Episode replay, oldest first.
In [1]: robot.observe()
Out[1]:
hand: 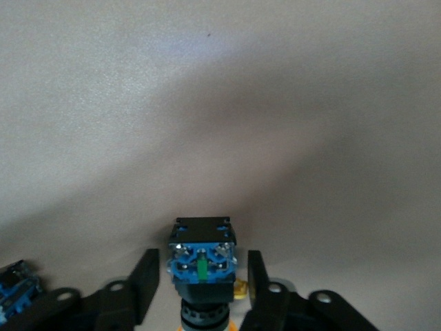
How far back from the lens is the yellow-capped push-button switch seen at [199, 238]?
0.136 m
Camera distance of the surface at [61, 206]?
0.155 m
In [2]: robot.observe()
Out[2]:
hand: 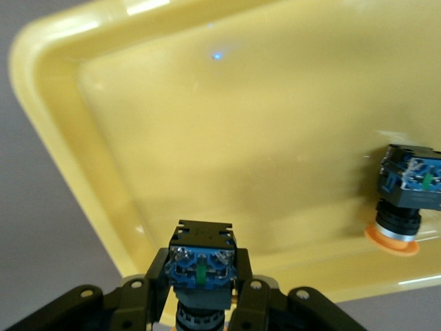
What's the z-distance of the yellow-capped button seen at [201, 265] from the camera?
0.131 m
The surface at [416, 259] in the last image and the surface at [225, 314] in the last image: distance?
0.179 m
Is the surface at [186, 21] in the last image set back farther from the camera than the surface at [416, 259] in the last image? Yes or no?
No
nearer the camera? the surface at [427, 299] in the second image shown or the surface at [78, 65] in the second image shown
The surface at [78, 65] in the second image shown
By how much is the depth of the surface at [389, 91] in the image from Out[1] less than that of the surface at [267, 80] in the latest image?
0.044 m
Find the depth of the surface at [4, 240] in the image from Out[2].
0.244 m
